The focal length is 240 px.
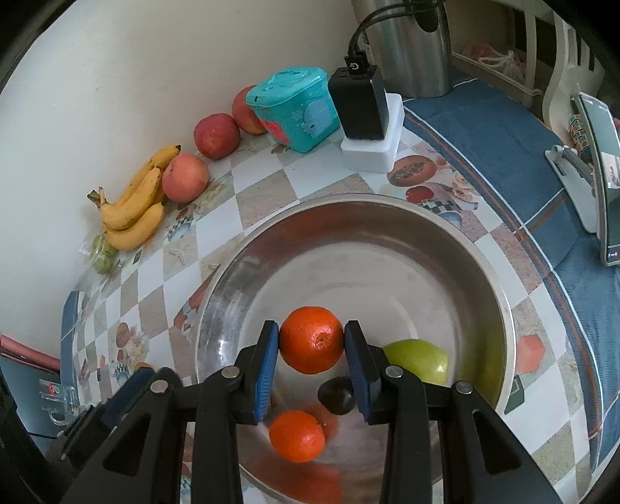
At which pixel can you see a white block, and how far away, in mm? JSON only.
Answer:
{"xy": [368, 154], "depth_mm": 196}

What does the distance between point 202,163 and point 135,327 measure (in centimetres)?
25.1

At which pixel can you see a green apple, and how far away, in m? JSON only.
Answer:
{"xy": [420, 362], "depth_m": 0.113}

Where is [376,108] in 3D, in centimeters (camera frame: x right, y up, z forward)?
(5.5, 12.7, 15.6)

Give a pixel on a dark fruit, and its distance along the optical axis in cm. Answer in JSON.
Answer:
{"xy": [336, 395], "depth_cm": 13.6}

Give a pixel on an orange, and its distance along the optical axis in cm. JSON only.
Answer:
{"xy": [312, 339], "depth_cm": 11.2}

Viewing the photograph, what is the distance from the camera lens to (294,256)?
0.202 m

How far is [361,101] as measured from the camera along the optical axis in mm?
153

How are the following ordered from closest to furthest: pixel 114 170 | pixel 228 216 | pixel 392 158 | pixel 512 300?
pixel 512 300, pixel 392 158, pixel 228 216, pixel 114 170

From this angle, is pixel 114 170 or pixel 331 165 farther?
pixel 114 170

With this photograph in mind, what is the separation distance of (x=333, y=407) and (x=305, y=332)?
0.218ft

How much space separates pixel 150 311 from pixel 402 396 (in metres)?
0.307

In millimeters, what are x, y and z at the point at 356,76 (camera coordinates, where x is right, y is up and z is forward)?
(37, 148, 139)

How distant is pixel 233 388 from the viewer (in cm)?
7.0

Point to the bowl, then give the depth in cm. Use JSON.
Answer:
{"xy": [500, 310], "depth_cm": 10.6}

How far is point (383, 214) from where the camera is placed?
0.544 feet

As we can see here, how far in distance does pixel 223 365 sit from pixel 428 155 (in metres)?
0.276

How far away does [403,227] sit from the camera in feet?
0.530

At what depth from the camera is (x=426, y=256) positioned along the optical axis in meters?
0.157

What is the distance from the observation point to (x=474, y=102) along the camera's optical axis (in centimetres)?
20.5

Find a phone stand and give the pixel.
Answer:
(584, 199)

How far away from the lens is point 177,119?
1.023 ft

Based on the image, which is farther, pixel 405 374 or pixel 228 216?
pixel 228 216
